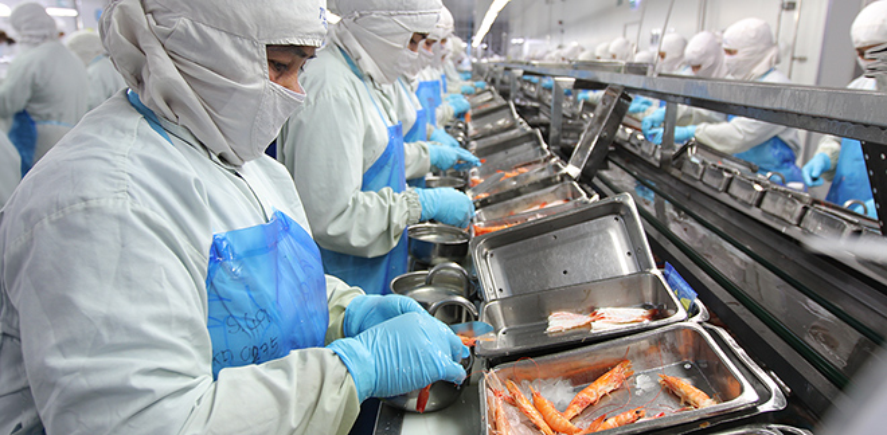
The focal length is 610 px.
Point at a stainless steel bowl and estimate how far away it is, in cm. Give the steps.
Location: (437, 243)
Opposite edges: (409, 240), (467, 246)
Span in pixels = sqrt((467 - 409)^2 + (246 - 240)^2) = 58 px
Real span: about 13.9 cm
Distance from the camera = focal length * real span / span in pixels = 610 * 13.9 / 58 = 146.2 cm
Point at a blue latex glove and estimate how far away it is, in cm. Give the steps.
Location: (402, 356)
Opposite edges: (342, 361), (467, 348)
Span in pixels = sqrt((467 - 342)^2 + (361 - 348)^2) = 126 px
Real span: about 16.4 cm
Distance from the camera = focal length * real span / span in pixels = 610 * 16.4 / 126 = 79.4 cm
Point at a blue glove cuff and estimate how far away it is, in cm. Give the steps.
Location: (356, 364)
Opposite edges: (343, 339), (371, 394)
Span in pixels = sqrt((371 - 343)^2 + (394 - 339)^2) = 62 px
Real span: about 7.8 cm
Distance from the camera = focal length * real span / span in pixels = 610 * 7.8 / 62 = 76.7 cm
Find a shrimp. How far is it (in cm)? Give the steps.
Location: (600, 388)
Opposite edges: (563, 415), (630, 364)
Span in pixels = sqrt((630 - 563)^2 + (415 - 364)^2) = 84 px
Real span: about 12.0 cm
Distance from the camera = focal length * real span / span in pixels = 610 * 12.0 / 84 = 87.1 cm
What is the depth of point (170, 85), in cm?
68.1
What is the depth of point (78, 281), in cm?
57.3
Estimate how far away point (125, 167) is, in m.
0.635
